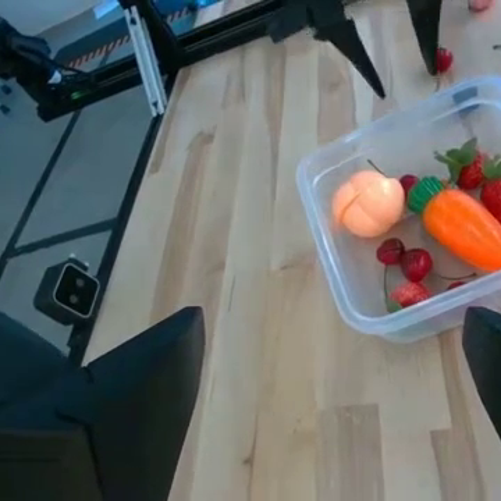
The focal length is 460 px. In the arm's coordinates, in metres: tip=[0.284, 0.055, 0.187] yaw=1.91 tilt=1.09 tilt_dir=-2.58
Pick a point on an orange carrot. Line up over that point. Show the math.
Orange carrot: at (471, 228)
Spot straight below the gripper: (460, 491)
Offset right in the image ≈ 0.042 m
Offset up in the image ≈ 0.146 m
Image right, in the arm's axes = (cos(yaw), sin(yaw)) = (cos(1.91), sin(1.91)) = (-0.333, 0.943)
Image up, in the arm's axes = (-sin(yaw), cos(yaw)) = (-0.943, -0.333)
Move = offset right × image right + offset up × image up = 0.042 × (-0.333, 0.943) + 0.146 × (-0.943, -0.333) = (-0.152, -0.009) m
New position = tip + move = (0.284, 0.055) + (-0.152, -0.009) = (0.132, 0.046) m
Distance to move = √((-0.152)² + (-0.009)²) = 0.152 m
Already lined up (within 0.02 m)? 0.152 ≥ 0.02, so no
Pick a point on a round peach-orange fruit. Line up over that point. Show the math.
Round peach-orange fruit: at (368, 205)
Spot straight below the gripper: (460, 491)
Offset right in the image ≈ -0.022 m
Offset up in the image ≈ 0.184 m
Image right, in the arm's axes = (cos(yaw), sin(yaw)) = (cos(1.91), sin(1.91)) = (-0.333, 0.943)
Image up, in the arm's axes = (-sin(yaw), cos(yaw)) = (-0.943, -0.333)
Move = offset right × image right + offset up × image up = -0.022 × (-0.333, 0.943) + 0.184 × (-0.943, -0.333) = (-0.166, -0.082) m
New position = tip + move = (0.284, 0.055) + (-0.166, -0.082) = (0.118, -0.027) m
Distance to move = √((-0.166)² + (-0.082)²) = 0.185 m
Already lined up (within 0.02 m)? 0.185 ≥ 0.02, so no
